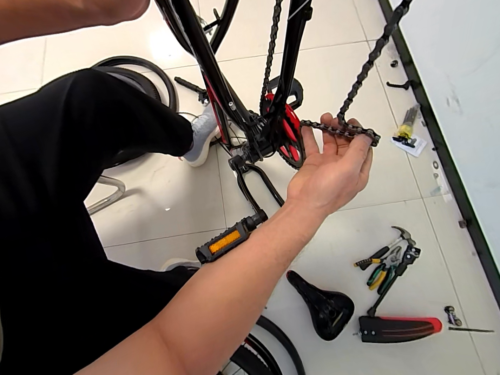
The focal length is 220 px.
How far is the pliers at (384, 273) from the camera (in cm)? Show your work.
Opposite edges: (398, 245), (372, 290)
True size parallel to the image plane ~ 18.6 cm
Size in the image = sqrt((398 - 372)**2 + (290 - 245)**2) = 52 px
Distance from the camera = focal length * true size / size in the image = 220 * 18.6 / 52 = 78.7 cm
